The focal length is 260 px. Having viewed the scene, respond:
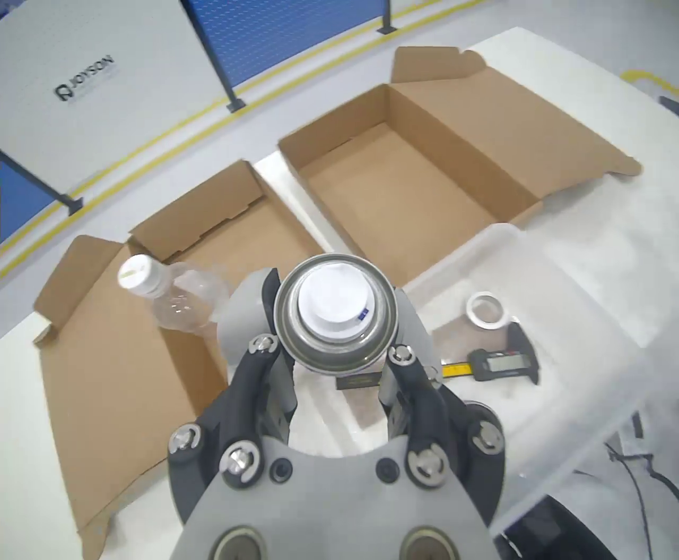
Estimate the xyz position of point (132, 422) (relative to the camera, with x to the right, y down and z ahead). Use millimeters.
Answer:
(-245, 160, 293)

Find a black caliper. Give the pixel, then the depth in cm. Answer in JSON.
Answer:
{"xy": [504, 363], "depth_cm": 28.0}

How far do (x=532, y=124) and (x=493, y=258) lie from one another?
28.5cm

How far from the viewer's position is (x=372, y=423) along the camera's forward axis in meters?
0.293

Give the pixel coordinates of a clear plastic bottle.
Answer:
(175, 300)

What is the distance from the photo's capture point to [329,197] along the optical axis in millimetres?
421

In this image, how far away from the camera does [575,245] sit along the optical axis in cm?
33.1

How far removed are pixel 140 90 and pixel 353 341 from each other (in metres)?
2.448

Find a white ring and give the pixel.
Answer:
(485, 311)

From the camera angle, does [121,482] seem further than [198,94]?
No

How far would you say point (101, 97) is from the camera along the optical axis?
4.970 feet

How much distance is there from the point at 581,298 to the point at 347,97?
6.896 ft

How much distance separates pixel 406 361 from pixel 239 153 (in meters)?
2.037

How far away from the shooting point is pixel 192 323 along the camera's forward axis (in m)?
0.234

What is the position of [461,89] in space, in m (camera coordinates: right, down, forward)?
(0.228, -0.361, 0.434)

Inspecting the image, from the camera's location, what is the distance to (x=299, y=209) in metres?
0.423

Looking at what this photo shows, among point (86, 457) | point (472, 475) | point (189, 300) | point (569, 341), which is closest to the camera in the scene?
point (472, 475)

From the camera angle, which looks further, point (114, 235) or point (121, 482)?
point (114, 235)

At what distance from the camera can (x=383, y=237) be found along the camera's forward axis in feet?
1.243

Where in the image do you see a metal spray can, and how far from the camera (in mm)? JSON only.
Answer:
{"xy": [336, 316], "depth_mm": 92}

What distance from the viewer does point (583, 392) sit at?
0.886ft
